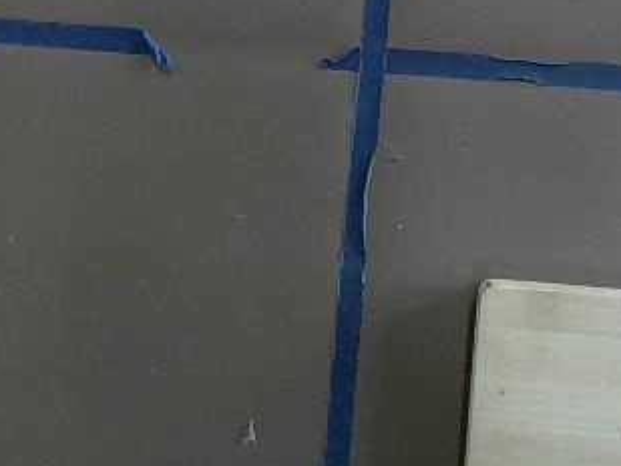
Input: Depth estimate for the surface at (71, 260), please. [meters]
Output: About 0.38 m from the camera.
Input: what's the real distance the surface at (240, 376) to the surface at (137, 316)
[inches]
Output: Roughly 2 in.
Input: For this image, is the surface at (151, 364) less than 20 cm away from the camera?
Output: nope
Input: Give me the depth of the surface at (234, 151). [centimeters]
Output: That's 36 cm.
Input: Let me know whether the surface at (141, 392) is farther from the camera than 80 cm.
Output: nope
